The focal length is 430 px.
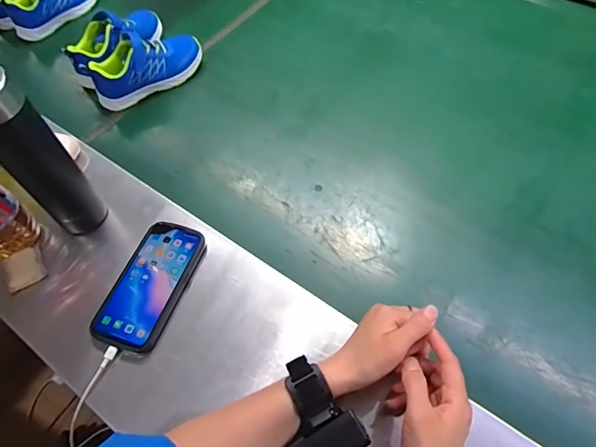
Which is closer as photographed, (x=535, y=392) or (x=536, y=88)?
(x=535, y=392)

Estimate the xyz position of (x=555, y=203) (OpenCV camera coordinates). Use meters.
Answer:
(0.343, -0.027, 0.567)

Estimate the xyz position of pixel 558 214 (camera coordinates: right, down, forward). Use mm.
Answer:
(341, -11, 558)

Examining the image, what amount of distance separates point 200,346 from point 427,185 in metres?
0.379

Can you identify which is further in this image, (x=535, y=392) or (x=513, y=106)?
(x=513, y=106)

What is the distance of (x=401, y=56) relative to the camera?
2.469 ft

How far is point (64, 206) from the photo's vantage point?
0.533 metres

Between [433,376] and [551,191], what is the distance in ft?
1.081

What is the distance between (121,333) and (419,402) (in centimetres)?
32.9

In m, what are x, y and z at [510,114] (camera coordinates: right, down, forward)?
(0.324, -0.167, 0.649)

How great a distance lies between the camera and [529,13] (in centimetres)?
77.7

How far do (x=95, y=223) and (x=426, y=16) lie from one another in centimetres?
69.5

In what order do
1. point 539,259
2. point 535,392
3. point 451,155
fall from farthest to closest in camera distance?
point 451,155 → point 539,259 → point 535,392

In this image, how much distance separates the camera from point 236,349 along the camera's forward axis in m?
0.482

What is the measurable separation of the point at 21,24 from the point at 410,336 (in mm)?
903

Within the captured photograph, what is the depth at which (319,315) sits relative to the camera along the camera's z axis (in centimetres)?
50.3

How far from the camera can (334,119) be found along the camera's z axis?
0.695 m

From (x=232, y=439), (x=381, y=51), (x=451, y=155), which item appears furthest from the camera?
(x=381, y=51)

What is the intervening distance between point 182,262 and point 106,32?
1.507 feet

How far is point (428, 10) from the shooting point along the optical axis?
0.819 metres

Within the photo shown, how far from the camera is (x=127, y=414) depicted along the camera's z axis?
44.4 cm

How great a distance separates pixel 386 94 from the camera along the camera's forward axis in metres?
0.710

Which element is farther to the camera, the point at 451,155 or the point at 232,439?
the point at 451,155
